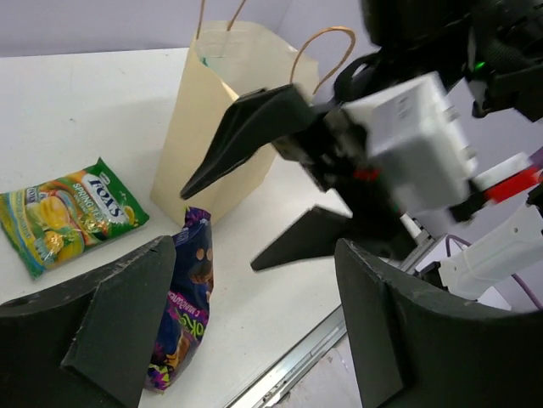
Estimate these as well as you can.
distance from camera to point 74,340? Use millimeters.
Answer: 74 millimeters.
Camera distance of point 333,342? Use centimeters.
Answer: 56.0 centimeters.
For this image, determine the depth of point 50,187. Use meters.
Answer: 0.473 meters.
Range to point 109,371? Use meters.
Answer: 0.090 meters.
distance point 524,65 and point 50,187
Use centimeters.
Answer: 54.0 centimeters.
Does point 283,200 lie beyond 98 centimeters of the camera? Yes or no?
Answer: No.
